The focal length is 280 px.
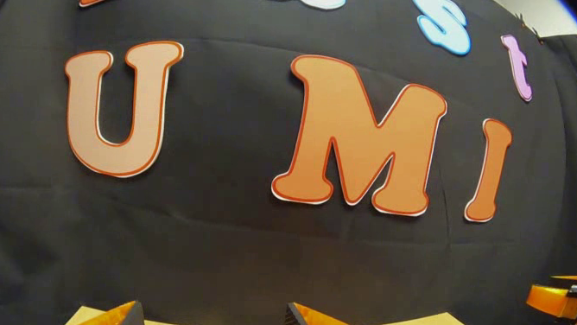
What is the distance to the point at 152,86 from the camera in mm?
461

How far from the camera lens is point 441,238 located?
0.588m

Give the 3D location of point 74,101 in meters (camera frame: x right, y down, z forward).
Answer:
(-0.446, -0.170, 0.454)

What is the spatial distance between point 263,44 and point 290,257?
0.478 meters

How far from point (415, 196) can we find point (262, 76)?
413mm

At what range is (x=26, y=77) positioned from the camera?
39.2cm

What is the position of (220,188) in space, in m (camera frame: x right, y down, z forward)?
(-0.125, 0.055, 0.499)

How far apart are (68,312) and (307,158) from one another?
0.688 meters

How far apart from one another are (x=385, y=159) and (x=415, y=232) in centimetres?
21.0

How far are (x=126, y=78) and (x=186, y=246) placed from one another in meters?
0.413

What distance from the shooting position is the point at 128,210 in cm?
47.8

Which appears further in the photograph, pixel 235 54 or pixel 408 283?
pixel 408 283

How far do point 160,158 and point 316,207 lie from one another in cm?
31.8

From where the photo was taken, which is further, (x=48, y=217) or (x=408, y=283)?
(x=408, y=283)

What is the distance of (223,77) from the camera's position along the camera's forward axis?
0.481 m

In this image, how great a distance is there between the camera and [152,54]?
1.500ft

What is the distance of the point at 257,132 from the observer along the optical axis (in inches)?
19.59

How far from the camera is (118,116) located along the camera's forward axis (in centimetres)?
47.1

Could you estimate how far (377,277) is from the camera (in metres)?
0.569

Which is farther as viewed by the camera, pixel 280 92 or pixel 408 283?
pixel 408 283

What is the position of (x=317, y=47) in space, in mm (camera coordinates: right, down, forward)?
(69, -256, 502)
